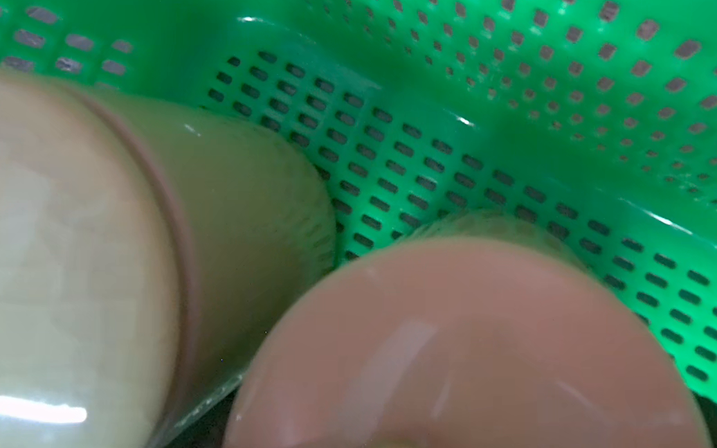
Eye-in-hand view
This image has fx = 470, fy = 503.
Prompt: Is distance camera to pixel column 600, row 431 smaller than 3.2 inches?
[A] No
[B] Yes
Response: [B] Yes

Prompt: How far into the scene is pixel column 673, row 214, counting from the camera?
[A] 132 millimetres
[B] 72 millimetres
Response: [A] 132 millimetres

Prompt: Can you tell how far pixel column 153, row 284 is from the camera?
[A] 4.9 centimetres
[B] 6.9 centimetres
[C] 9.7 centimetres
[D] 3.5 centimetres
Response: [C] 9.7 centimetres

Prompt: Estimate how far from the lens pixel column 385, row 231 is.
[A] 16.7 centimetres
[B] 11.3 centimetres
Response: [A] 16.7 centimetres

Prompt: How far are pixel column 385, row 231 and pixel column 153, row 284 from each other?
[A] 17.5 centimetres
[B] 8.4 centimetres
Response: [B] 8.4 centimetres

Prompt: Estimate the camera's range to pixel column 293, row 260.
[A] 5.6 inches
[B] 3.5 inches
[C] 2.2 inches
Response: [A] 5.6 inches

